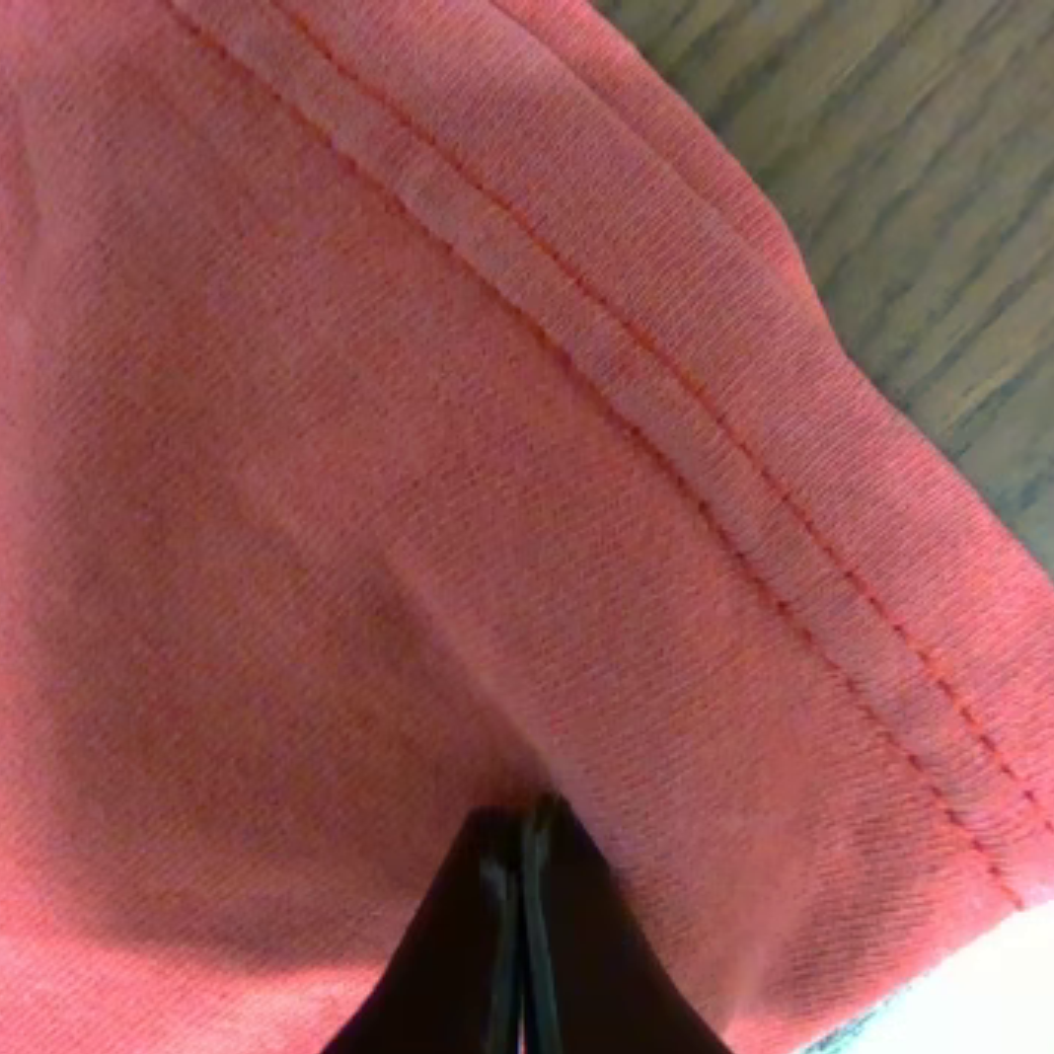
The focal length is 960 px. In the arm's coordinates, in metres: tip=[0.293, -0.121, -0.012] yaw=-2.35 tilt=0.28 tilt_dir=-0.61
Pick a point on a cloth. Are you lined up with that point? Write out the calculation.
Cloth: at (253, 472)
Where the gripper would land: (517, 873)
Offset right in the picture: about -0.026 m
Offset up in the picture: about 0.039 m
Picture right, in the arm's axes = (cos(yaw), sin(yaw)) = (cos(-2.35), sin(-2.35)) = (-0.703, -0.711)
Picture up, in the arm's axes = (-sin(yaw), cos(yaw)) = (0.711, -0.703)
Move = offset right * picture right + offset up * picture up = -0.026 * (-0.703, -0.711) + 0.039 * (0.711, -0.703) = (0.046, -0.009) m
Target = tip + move = (0.293, -0.121) + (0.046, -0.009) = (0.339, -0.130) m
Distance to move = sqrt(0.046^2 + (-0.009)^2) = 0.047 m
Lined up (within 0.02 m)? 0.047 >= 0.02, so no
